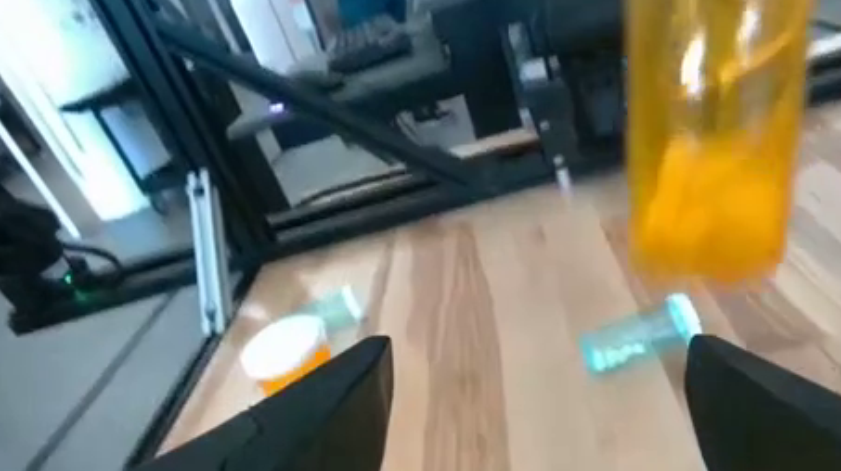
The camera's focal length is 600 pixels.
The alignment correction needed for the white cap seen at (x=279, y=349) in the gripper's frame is 123mm to the left and 103mm down.
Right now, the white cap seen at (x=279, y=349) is 248mm from the gripper tips.
